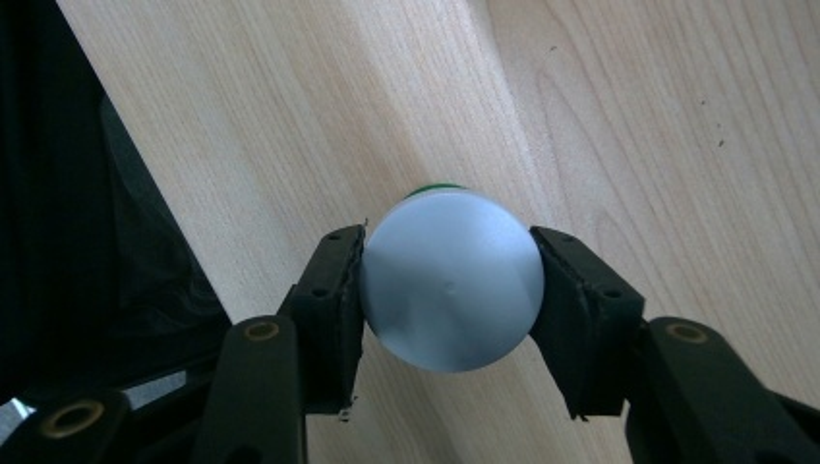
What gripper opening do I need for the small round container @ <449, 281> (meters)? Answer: 0.038m
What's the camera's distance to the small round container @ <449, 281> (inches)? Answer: 3.2in
